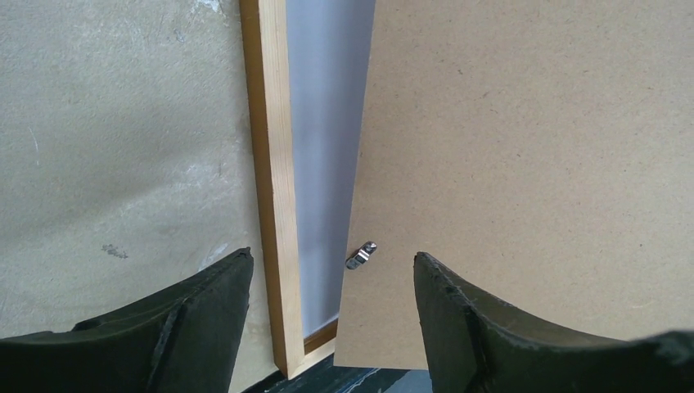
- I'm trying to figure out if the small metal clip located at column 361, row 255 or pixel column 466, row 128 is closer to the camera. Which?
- pixel column 466, row 128
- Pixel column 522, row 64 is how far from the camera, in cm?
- 16.1 cm
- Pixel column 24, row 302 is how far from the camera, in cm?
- 15.4 cm
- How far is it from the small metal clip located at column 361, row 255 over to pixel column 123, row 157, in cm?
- 13.2 cm
